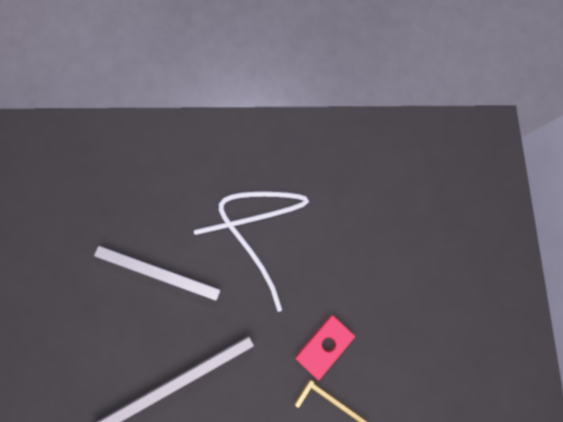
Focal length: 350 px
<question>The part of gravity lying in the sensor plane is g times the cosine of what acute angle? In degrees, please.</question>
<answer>76°.</answer>
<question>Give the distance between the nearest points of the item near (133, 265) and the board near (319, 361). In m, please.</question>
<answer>0.115 metres.</answer>
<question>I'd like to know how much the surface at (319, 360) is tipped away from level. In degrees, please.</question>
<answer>0°.</answer>
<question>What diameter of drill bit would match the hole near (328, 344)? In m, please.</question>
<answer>0.018 metres.</answer>
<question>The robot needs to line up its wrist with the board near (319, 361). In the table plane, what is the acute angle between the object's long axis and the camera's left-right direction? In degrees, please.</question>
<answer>48°.</answer>
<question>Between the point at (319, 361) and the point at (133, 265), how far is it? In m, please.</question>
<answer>0.245 metres.</answer>
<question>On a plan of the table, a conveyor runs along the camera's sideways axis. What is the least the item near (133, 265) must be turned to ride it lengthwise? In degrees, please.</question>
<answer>19°.</answer>
